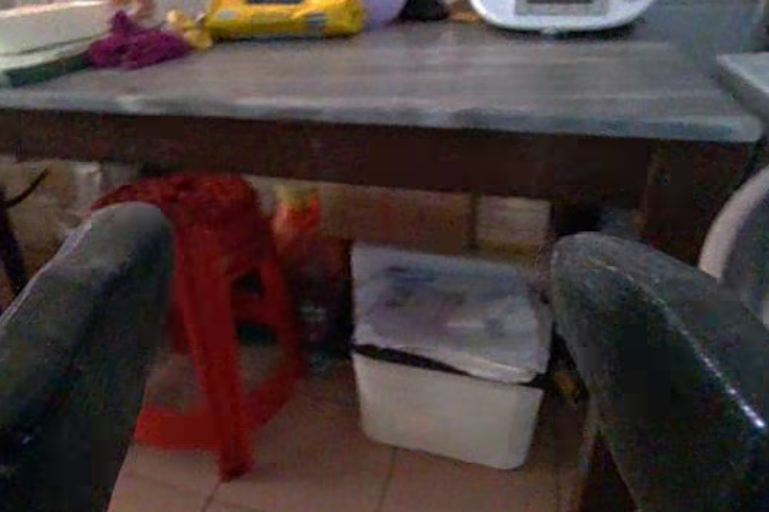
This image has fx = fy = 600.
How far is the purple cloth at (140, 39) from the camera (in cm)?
83.4
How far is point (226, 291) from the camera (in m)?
0.931
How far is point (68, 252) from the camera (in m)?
0.081
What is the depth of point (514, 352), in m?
0.922
